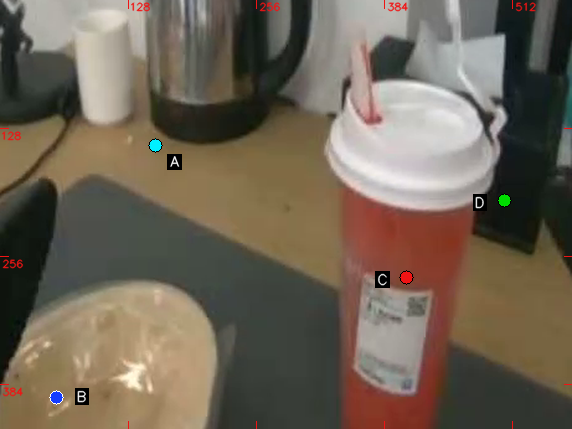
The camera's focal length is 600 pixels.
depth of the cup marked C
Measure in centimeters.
approx. 32.7 centimeters
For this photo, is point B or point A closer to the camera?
point B
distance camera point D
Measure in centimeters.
approx. 57.4 centimeters
